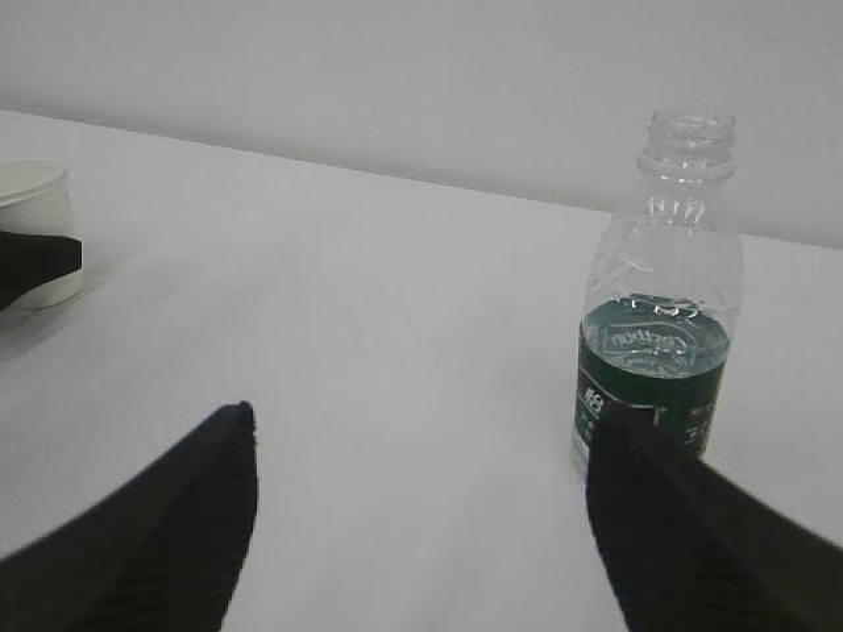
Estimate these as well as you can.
Does the cup at (33, 231) lie on the left-hand or right-hand side of the gripper? Answer in a sentence. -> I'm going with left.
Am I to the right of the bottle at (657, 341), meaning I should slide left? Answer yes or no. -> no
What's the remaining forward stroke to the cup at (33, 231) (millimeters)? Tell me briefly. -> Around 294 mm to go.
Distance of the bottle at (657, 341) from the lens (millimeters)? Answer in a sentence. -> The bottle at (657, 341) sits about 244 mm away.
